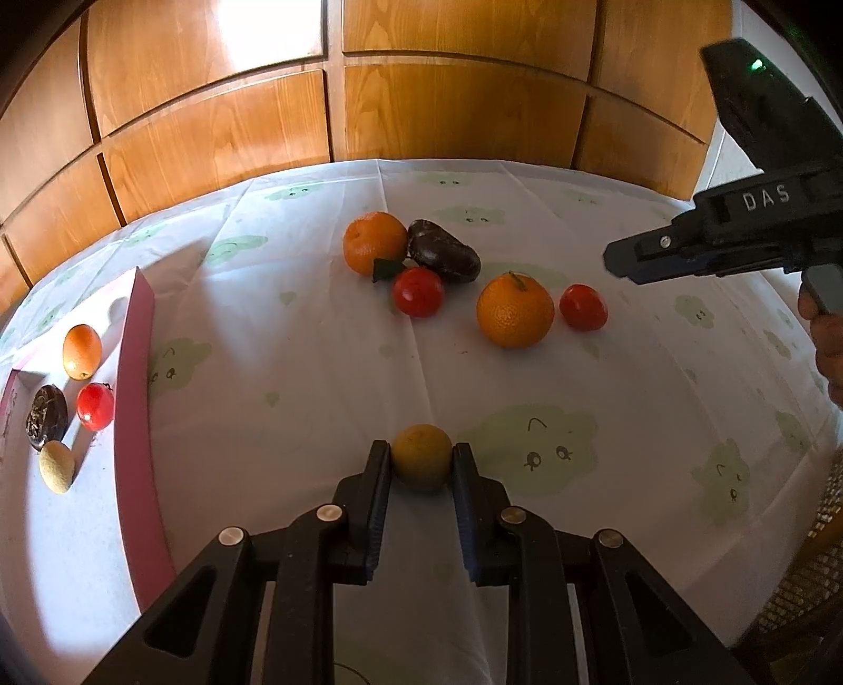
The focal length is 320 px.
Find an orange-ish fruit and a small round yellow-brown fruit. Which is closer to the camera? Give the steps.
Orange-ish fruit: pixel (516, 310), depth ~ 14.5 cm
Small round yellow-brown fruit: pixel (422, 448), depth ~ 10.8 cm
Compare the depths: 10.8 < 14.5
Closer to the camera: small round yellow-brown fruit
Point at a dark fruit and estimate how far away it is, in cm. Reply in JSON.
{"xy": [434, 248], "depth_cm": 17.2}
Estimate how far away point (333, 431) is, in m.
0.130
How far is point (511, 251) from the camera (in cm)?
23.2
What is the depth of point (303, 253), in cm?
21.3
